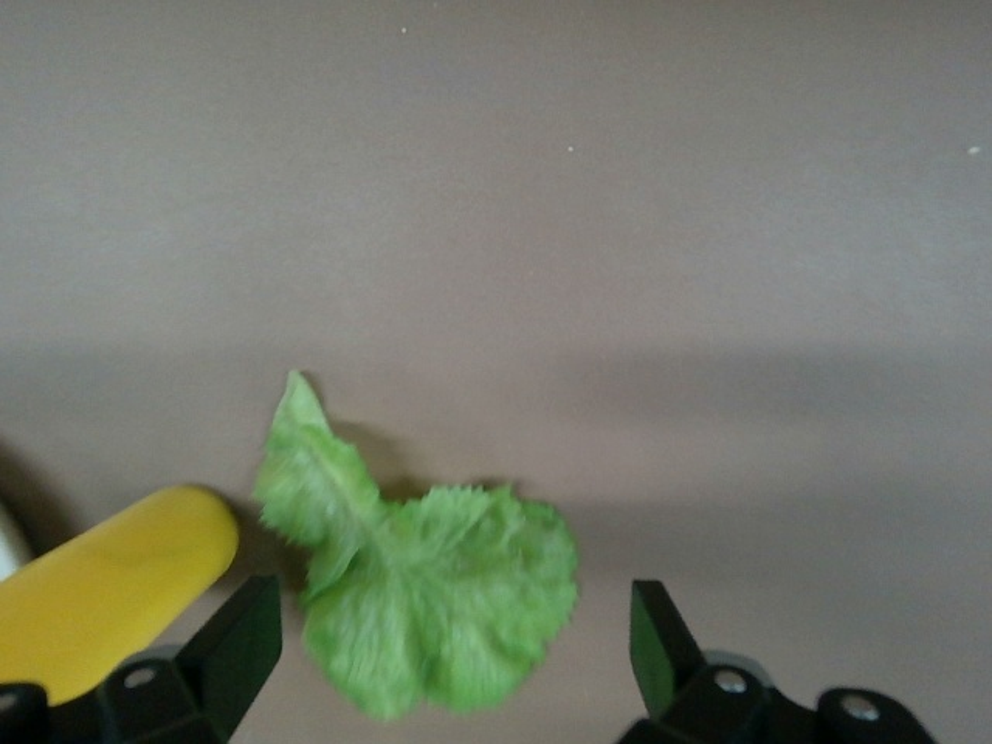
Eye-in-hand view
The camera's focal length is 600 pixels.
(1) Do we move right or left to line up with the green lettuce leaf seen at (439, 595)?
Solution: left
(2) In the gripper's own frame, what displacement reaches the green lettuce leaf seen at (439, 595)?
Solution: left 1.5 cm, down 4.9 cm and forward 9.4 cm
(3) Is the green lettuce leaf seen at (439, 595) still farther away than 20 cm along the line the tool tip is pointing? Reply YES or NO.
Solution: NO
